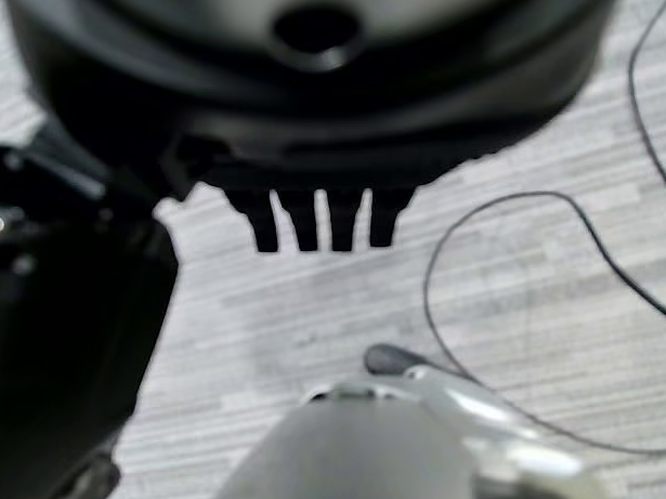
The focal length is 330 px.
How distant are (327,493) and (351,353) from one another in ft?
1.572

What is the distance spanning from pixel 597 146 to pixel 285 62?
0.725 metres

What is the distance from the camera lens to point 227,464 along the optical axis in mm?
626

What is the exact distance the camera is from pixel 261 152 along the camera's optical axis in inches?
2.48

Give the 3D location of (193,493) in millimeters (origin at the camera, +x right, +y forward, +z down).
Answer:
(-280, 635, 488)

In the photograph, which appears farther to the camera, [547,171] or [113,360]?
[547,171]

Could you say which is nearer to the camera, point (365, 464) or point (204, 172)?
point (204, 172)

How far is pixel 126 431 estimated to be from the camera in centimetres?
69.2

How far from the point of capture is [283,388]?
2.039ft

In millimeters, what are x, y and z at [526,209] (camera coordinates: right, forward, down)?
(344, 584, -71)

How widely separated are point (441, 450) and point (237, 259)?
22.20 inches

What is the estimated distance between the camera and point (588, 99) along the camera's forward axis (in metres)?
0.597

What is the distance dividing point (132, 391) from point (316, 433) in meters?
0.142

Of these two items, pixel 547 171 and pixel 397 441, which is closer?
pixel 397 441

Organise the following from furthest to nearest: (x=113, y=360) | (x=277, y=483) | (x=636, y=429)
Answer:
(x=636, y=429) > (x=277, y=483) > (x=113, y=360)

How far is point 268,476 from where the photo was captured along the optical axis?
0.152 meters

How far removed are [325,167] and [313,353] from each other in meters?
0.589

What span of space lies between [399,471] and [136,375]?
0.141 meters

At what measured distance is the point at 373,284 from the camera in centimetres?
61.2

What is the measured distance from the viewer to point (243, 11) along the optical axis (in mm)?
44

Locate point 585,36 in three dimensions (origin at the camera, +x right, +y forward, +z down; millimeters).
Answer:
(39, 51, -33)

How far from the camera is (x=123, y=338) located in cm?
6.3

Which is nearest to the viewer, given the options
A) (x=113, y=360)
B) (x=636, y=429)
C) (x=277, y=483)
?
(x=113, y=360)
